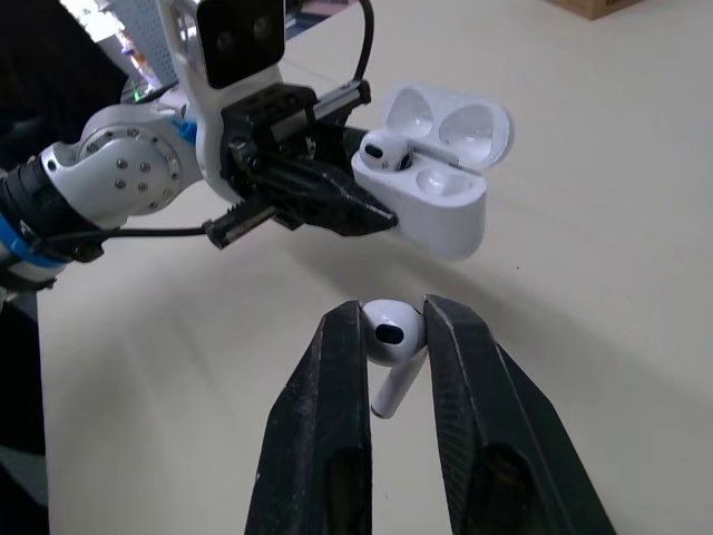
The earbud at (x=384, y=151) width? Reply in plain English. Side to side, the width of the earbud at (x=384, y=151) is about 0.8 inches.
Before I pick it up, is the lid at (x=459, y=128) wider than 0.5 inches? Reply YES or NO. YES
